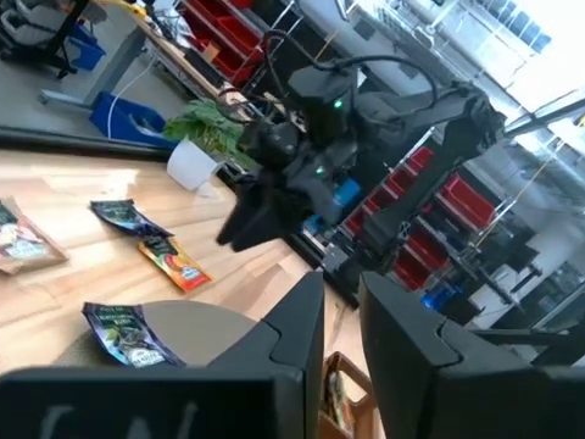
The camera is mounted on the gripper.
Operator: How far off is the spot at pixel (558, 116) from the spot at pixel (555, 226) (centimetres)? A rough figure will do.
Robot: 132 cm.
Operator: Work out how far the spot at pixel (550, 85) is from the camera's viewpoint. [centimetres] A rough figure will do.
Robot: 361 cm.
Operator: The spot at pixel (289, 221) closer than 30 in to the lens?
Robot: Yes.
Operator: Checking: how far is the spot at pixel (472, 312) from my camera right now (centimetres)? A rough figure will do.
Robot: 381 cm.
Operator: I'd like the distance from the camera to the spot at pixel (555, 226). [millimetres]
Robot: 4015 mm.
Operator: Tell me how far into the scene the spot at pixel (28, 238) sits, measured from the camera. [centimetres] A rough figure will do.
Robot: 32 cm.
